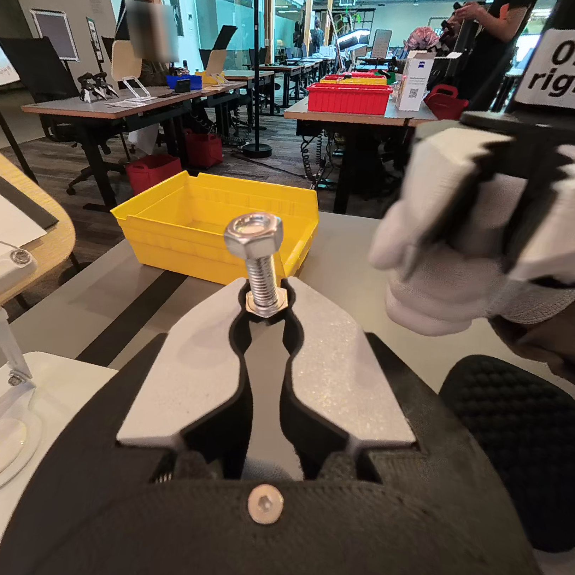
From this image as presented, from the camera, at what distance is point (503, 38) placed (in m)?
1.969

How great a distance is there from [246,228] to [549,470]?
344mm

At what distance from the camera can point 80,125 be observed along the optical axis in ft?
6.288

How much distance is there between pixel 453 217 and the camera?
0.468 feet

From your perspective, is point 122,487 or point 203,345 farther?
point 203,345

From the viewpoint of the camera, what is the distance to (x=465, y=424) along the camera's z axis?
0.285m

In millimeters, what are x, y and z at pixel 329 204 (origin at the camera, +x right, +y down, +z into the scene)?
(343, -719, 2609)

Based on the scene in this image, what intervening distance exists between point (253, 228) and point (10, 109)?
575.4 cm

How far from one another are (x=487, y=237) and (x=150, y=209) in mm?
524

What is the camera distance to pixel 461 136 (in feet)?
0.412

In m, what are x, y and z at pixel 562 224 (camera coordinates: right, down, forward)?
(0.060, -0.013, 0.070)

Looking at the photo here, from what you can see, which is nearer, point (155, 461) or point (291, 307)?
point (155, 461)

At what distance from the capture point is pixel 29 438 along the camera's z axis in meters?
0.253

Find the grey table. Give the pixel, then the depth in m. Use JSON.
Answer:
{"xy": [104, 298], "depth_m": 0.432}

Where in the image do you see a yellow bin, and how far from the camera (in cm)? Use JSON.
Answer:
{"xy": [185, 239], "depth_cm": 42.1}

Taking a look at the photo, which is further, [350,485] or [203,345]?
[203,345]

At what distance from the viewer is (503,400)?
0.309m

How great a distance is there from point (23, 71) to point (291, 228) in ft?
9.668

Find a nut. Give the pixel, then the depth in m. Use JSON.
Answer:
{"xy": [265, 302], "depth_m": 0.107}

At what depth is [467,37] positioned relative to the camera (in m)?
2.066

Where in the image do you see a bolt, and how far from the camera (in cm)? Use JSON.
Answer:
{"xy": [256, 257], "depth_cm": 9.1}
